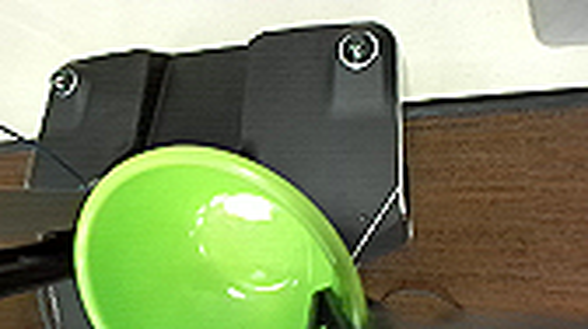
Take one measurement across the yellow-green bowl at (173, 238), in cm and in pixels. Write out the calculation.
Actual size ≈ 11.7 cm
Opposite edges: (75, 238), (341, 238)
Size in pixels = 341 − 75 = 266 px
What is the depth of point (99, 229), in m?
0.14
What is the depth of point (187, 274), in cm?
16.3
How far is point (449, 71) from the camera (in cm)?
60.0
